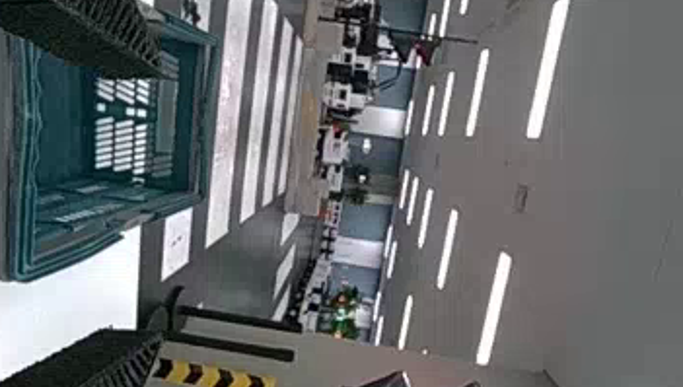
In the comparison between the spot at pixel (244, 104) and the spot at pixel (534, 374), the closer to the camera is the spot at pixel (534, 374).
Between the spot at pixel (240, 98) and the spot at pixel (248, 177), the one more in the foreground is the spot at pixel (240, 98).
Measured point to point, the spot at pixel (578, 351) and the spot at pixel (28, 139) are 327cm apart.
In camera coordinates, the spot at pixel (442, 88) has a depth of 919cm.
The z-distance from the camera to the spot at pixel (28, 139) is 23cm.
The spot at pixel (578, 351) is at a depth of 279cm.
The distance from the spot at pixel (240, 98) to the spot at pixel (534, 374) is 317cm.
